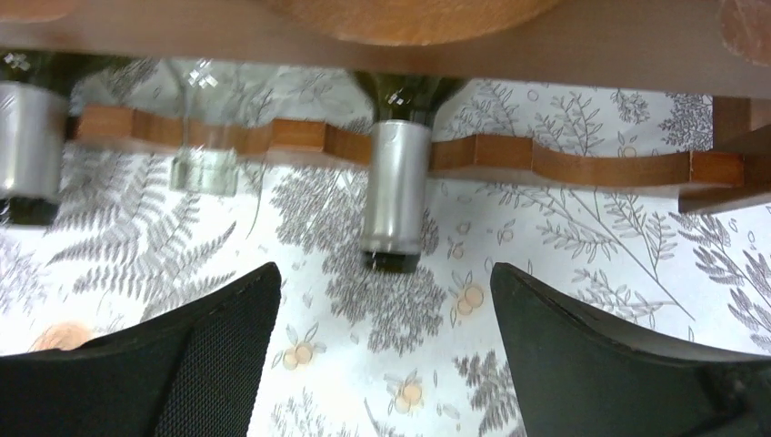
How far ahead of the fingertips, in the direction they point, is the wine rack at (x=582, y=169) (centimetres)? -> The along-axis distance from the fingertips to the wine rack at (x=582, y=169) works out to 6.5 cm.
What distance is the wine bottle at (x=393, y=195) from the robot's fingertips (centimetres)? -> The distance separating the wine bottle at (x=393, y=195) from the fingertips is 4.2 cm.
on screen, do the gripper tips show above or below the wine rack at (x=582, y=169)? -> The gripper tips appear below the wine rack at (x=582, y=169) in the shot.
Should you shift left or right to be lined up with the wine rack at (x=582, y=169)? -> Relative to my fingers, the wine rack at (x=582, y=169) is on my right.
